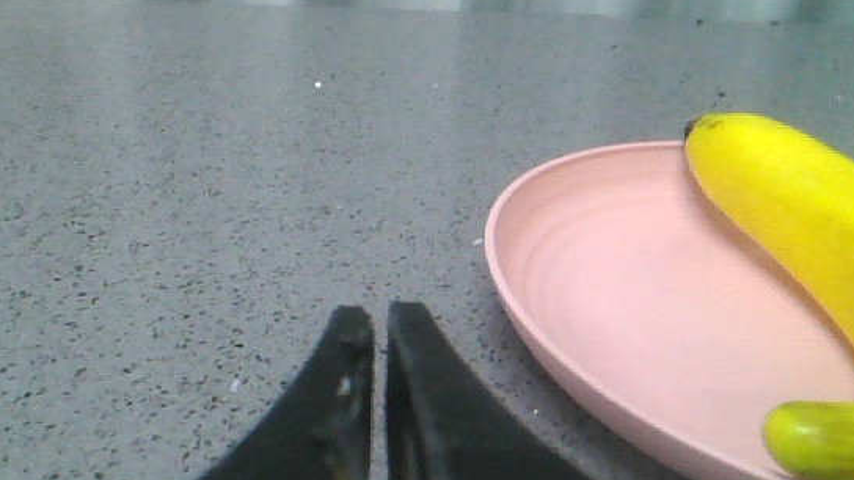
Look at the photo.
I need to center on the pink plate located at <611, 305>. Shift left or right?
Confirmed: right.
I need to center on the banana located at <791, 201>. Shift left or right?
Confirmed: right.
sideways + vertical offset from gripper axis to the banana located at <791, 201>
The in-plane displacement from the gripper axis to the banana located at <791, 201> amounts to 14.1 centimeters to the right and 2.7 centimeters down.
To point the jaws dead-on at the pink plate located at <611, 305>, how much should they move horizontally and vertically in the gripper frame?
You'd move 8.3 centimeters to the right and 6.3 centimeters down.
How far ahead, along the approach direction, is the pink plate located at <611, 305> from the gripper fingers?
13.6 centimeters more.
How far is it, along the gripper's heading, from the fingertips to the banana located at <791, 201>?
14.2 centimeters from the fingertips.
